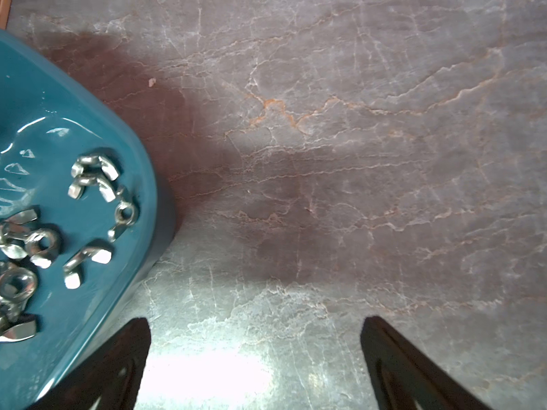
Query: What distance is the spot at column 430, row 87 from the camera at (centimetres)? No need to be exact. Say it as you would aloud.
Result: nineteen centimetres
Query: Estimate depth: the spot at column 460, row 316. (in centimetres) No need to be exact. Say it as you would aloud.
Result: seventeen centimetres
Query: is the spot at column 299, row 173 further away than 9 centimetres from cam
(yes/no)
Result: yes
